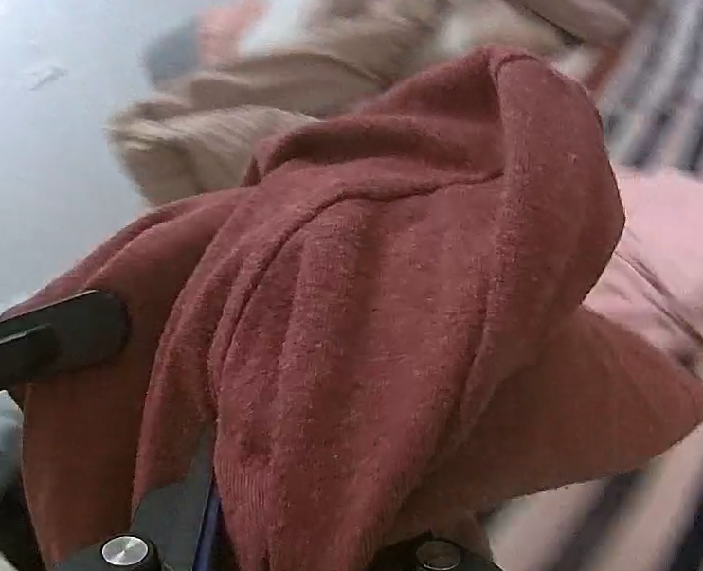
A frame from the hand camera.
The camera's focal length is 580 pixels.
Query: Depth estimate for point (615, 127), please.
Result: 695 mm or so.
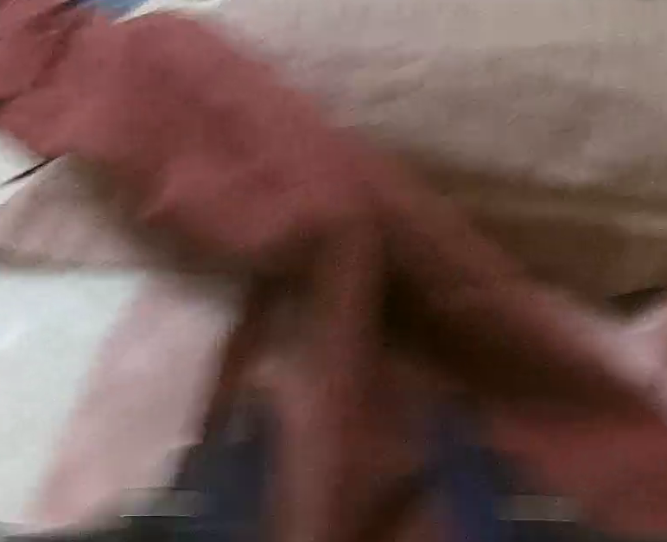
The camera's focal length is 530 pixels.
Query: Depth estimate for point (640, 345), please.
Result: 142 mm or so.
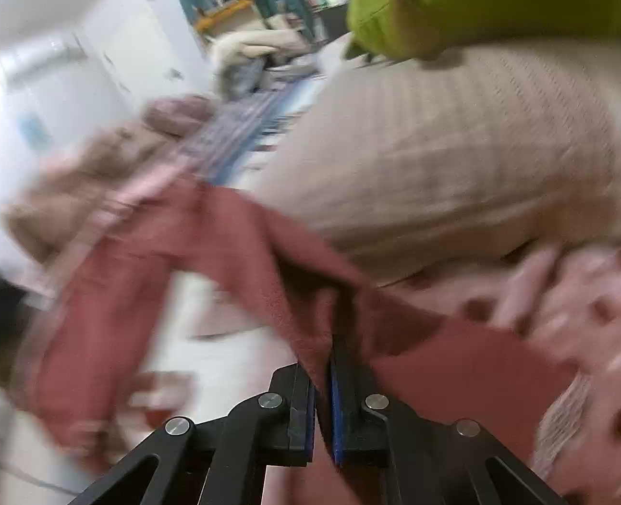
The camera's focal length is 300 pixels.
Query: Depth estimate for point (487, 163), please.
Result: 123 mm or so.
